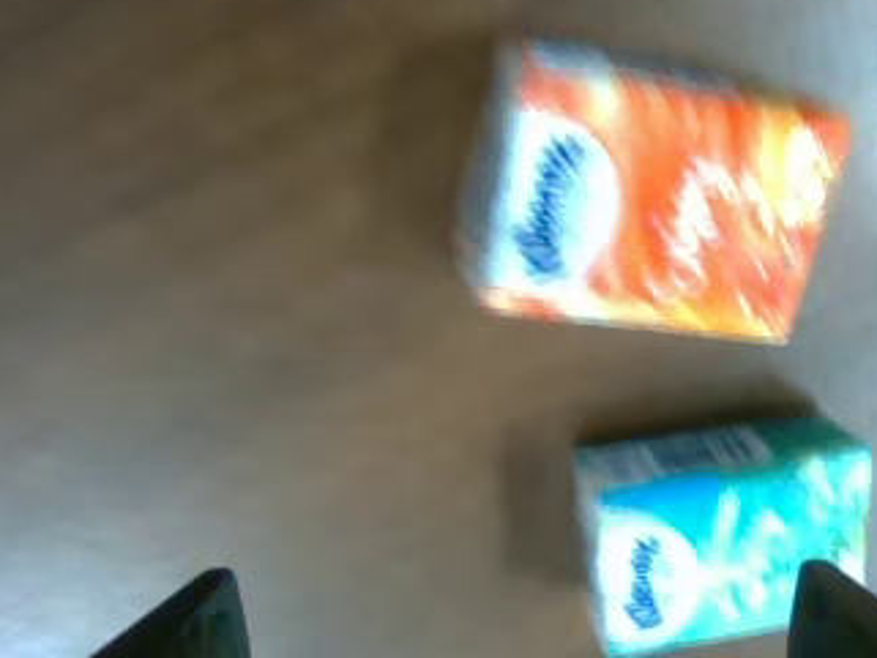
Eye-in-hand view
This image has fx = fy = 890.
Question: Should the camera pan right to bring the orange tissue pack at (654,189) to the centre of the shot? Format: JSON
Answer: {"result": "yes"}

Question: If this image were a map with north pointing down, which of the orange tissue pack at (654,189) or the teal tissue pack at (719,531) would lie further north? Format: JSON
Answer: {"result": "the teal tissue pack"}

